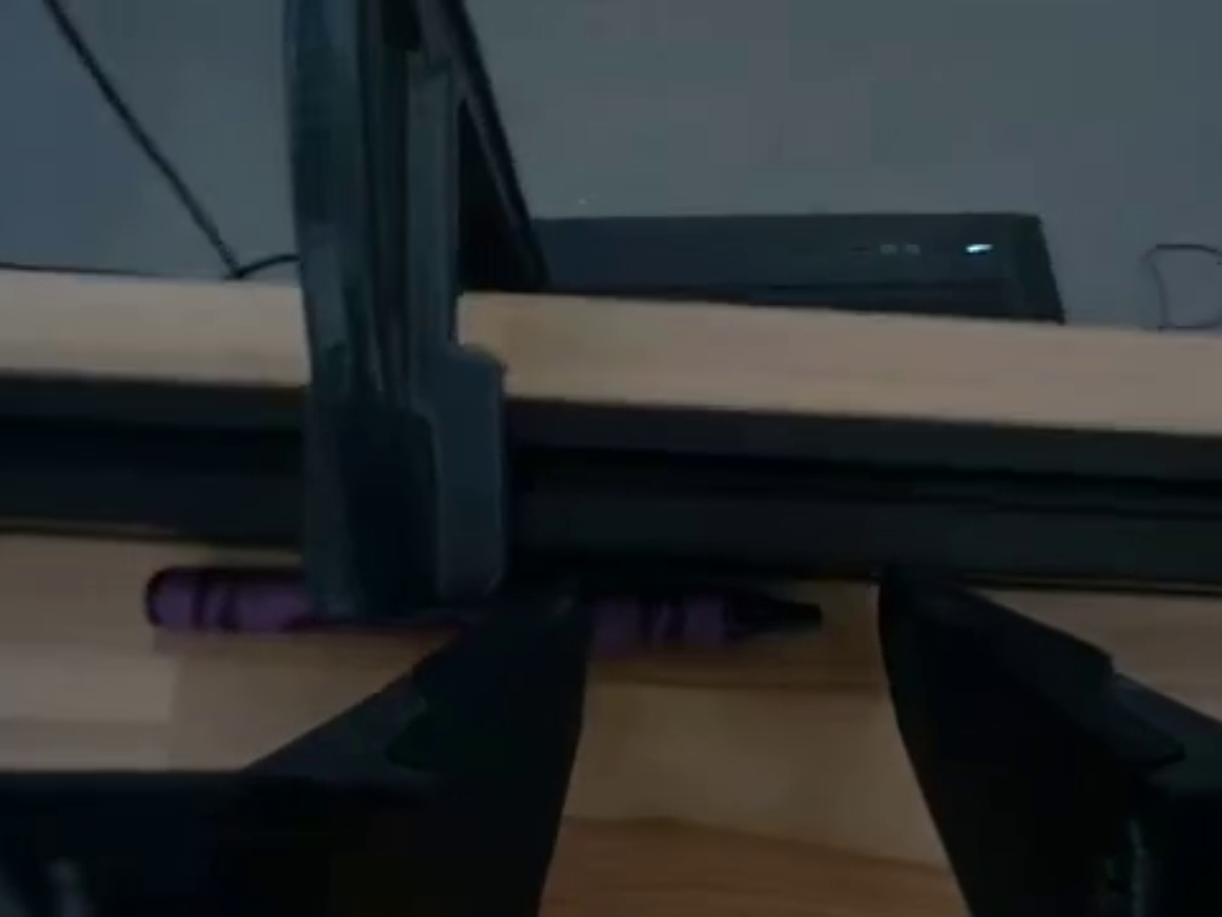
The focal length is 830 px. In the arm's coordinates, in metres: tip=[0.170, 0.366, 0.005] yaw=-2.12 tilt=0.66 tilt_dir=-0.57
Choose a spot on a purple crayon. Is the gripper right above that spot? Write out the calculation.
Purple crayon: pixel (227, 599)
Where the gripper would land: (748, 609)
Error right in the image ≈ -0.068 m
Error up in the image ≈ 0.000 m
Image right, in the arm's axes = (cos(yaw), sin(yaw)) = (cos(-2.12), sin(-2.12)) = (-0.522, -0.853)
Image up, in the arm's axes = (-sin(yaw), cos(yaw)) = (0.853, -0.522)
Move = error right × image right + error up × image up = -0.068 × (-0.522, -0.853) + 0.000 × (0.853, -0.522) = (0.035, 0.058) m
New position = tip + move = (0.170, 0.366) + (0.035, 0.058) = (0.205, 0.424) m
Distance to move = √(0.035² + 0.058²) = 0.068 m
Lined up (within 0.02 m)? 0.068 ≥ 0.02, so no
